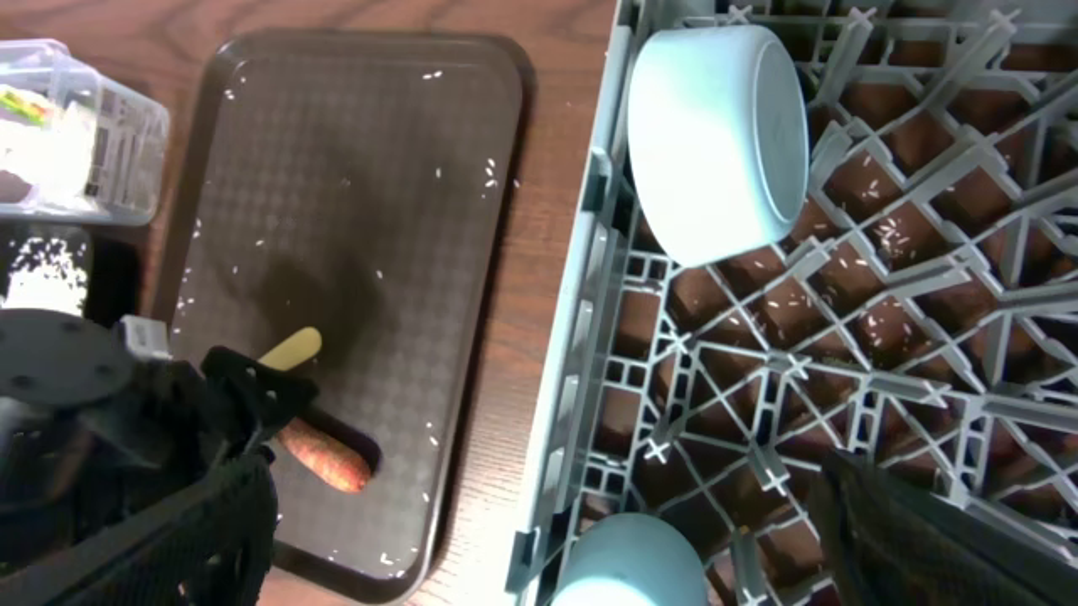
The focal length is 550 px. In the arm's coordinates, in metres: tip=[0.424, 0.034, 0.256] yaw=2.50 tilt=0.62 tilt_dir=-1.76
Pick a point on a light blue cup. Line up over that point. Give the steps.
Light blue cup: pixel (634, 566)
Where the gripper would land: (656, 405)
Error right in the picture ≈ -0.003 m
Error up in the picture ≈ -0.062 m
Picture right, in the arm's axes = (cos(yaw), sin(yaw)) = (cos(2.50), sin(2.50)) = (-0.801, 0.598)
Picture up, in the arm's axes = (-sin(yaw), cos(yaw)) = (-0.598, -0.801)
Move = error right · picture right + error up · picture up = -0.003 · (-0.801, 0.598) + (-0.062) · (-0.598, -0.801) = (0.039, 0.048) m
New position = tip + move = (0.424, 0.034) + (0.039, 0.048) = (0.463, 0.082) m
Distance to move = √(0.039² + 0.048²) = 0.062 m
Lined up to begin with (within 0.02 m)? 0.062 ≥ 0.02, so no
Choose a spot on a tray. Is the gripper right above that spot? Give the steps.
Tray: pixel (346, 167)
Where the gripper would land: (656, 405)
Error right in the picture ≈ -0.234 m
Error up in the picture ≈ 0.177 m
Picture right, in the arm's axes = (cos(yaw), sin(yaw)) = (cos(2.50), sin(2.50)) = (-0.801, 0.598)
Picture up, in the arm's axes = (-sin(yaw), cos(yaw)) = (-0.598, -0.801)
Move = error right · picture right + error up · picture up = -0.234 · (-0.801, 0.598) + 0.177 · (-0.598, -0.801) = (0.082, -0.282) m
New position = tip + move = (0.424, 0.034) + (0.082, -0.282) = (0.506, -0.248) m
Distance to move = √(0.082² + (-0.282)²) = 0.294 m
Lined up (within 0.02 m)? 0.294 ≥ 0.02, so no
